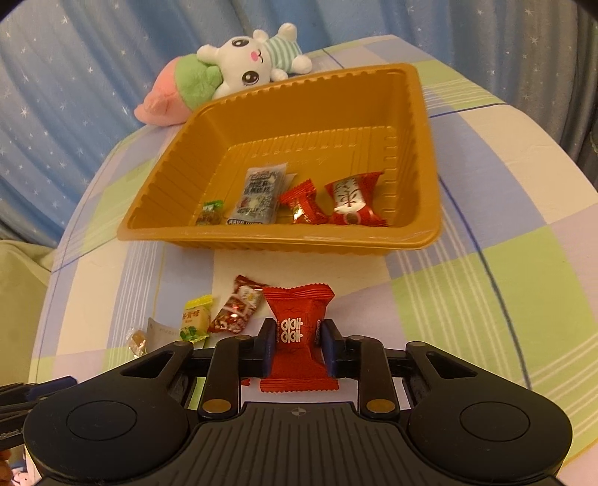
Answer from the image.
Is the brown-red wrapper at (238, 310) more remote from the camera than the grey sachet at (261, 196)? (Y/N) N
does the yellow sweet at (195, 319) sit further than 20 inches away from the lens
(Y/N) N
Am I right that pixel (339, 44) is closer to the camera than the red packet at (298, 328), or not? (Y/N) N
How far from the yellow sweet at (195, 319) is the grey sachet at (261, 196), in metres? 0.120
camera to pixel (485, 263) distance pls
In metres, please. 0.169
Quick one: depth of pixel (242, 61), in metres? 0.384
